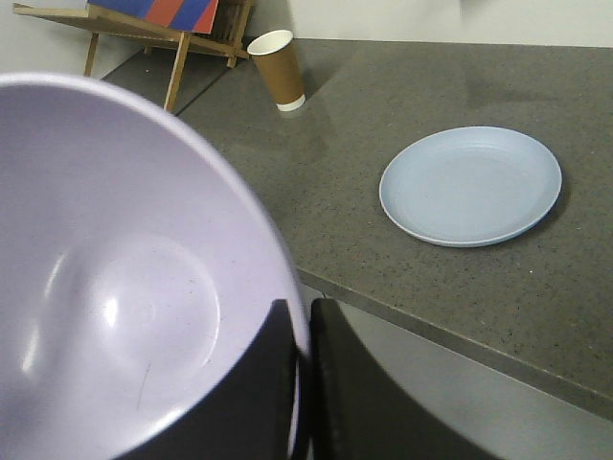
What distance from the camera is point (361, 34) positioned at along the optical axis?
3.500ft

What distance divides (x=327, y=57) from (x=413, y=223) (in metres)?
0.585

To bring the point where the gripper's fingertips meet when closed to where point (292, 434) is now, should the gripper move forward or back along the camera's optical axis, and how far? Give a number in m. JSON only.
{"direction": "back", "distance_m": 0.020}

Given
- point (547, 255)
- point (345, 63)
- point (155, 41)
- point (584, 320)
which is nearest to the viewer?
point (584, 320)

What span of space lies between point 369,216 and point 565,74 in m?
0.410

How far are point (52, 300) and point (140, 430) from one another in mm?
56

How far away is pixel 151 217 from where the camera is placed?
163 mm

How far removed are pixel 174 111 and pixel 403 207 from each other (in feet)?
2.171

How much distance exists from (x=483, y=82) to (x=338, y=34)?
41.6cm

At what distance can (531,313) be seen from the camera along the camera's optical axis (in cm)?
49.9

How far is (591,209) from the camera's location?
0.567 metres

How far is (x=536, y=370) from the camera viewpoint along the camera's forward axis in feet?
1.518

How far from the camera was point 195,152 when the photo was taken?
0.424ft

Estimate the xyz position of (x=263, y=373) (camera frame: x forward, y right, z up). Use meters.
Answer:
(0.081, -0.007, -0.027)

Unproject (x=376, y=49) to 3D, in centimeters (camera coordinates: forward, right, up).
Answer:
(102.3, 15.0, 35.6)

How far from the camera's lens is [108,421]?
15.8 centimetres

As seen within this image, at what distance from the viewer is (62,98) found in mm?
124

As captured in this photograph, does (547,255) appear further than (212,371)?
Yes

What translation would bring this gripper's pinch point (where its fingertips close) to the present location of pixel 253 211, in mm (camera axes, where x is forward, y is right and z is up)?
(-1, -14, 31)

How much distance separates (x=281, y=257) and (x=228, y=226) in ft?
0.118

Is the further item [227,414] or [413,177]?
[413,177]

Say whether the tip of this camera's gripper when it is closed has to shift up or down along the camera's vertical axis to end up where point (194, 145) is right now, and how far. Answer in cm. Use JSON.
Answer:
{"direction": "up", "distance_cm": 4.8}

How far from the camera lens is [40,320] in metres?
0.167

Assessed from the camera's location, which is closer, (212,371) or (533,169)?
(212,371)

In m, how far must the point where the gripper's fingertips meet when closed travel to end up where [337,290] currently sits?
0.503

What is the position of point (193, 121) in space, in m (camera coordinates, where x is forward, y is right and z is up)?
(1.032, -0.247, 0.204)

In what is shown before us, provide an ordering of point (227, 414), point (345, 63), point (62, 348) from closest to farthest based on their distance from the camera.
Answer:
point (227, 414) → point (62, 348) → point (345, 63)
